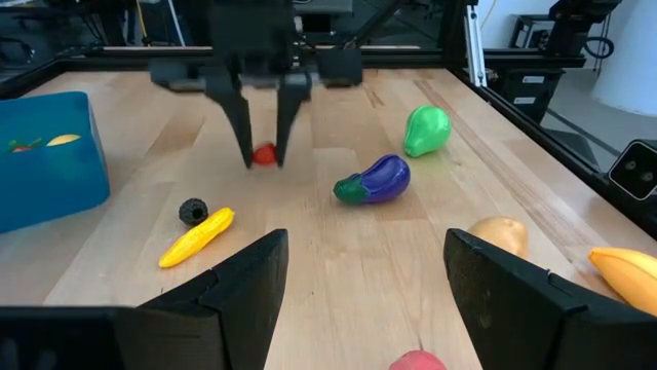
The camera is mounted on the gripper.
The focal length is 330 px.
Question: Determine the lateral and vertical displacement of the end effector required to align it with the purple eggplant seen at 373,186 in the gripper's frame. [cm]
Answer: right by 2.5 / down by 4.1

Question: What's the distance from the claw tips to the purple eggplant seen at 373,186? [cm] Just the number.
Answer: 17.9

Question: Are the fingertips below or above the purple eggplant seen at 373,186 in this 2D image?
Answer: Below.

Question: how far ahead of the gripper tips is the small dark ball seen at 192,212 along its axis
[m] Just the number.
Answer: 0.145

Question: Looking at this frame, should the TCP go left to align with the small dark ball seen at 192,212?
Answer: Yes.

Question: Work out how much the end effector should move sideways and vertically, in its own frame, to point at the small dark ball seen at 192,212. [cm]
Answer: left by 12.2 / down by 5.3

